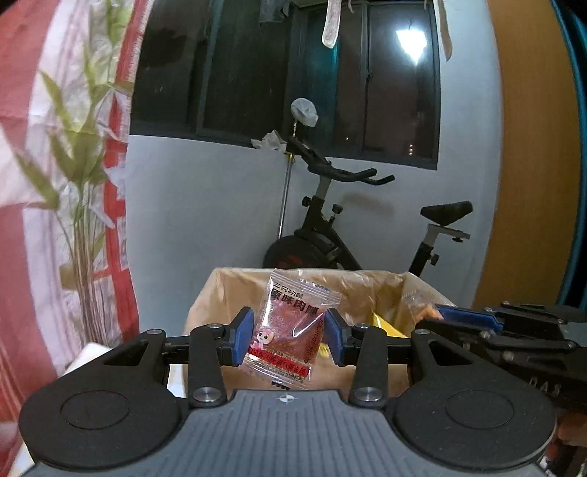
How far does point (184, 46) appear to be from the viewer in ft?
3.439

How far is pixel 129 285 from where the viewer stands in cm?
68.4

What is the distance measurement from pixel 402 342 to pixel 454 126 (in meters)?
1.478

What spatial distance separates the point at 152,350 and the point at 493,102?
1617mm

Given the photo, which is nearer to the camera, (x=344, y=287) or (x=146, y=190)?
(x=344, y=287)

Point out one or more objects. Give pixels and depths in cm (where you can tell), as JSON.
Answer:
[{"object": "exercise bike", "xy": [330, 228], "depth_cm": 134.9}, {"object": "open cardboard box", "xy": [220, 294]}, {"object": "wooden door", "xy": [532, 184]}]

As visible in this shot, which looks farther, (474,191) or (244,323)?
(474,191)

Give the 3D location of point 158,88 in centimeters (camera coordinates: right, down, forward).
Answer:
(-60.6, -74.9, 102.8)

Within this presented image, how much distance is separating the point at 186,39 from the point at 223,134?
0.590 m

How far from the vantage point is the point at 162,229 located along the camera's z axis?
41.97 inches

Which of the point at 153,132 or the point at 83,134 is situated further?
the point at 153,132

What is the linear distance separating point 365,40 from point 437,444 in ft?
6.589

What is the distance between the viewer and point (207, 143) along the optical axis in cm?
118.3

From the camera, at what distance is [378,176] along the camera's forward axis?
4.574 feet

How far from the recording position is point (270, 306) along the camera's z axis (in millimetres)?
156

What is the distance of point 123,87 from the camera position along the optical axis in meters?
0.511

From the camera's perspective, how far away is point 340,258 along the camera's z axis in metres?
1.346

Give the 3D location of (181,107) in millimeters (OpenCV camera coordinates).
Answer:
(-522, -696, 1157)
